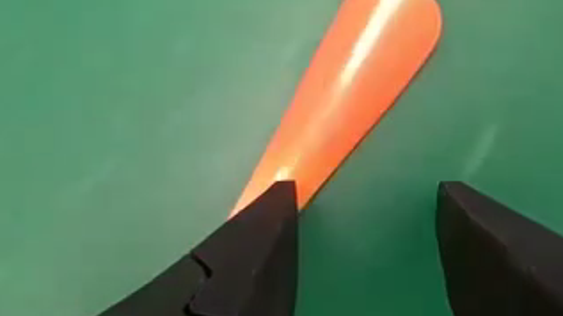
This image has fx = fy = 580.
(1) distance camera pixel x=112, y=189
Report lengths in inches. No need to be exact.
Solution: Roughly 5 inches
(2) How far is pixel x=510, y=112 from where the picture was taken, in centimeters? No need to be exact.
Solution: Roughly 11 centimeters
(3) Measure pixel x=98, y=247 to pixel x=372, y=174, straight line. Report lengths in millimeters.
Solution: Roughly 58 millimeters
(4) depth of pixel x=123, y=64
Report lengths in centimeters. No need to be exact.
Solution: Roughly 13 centimeters
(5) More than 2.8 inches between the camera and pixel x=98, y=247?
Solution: Yep
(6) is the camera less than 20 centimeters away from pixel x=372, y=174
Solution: Yep
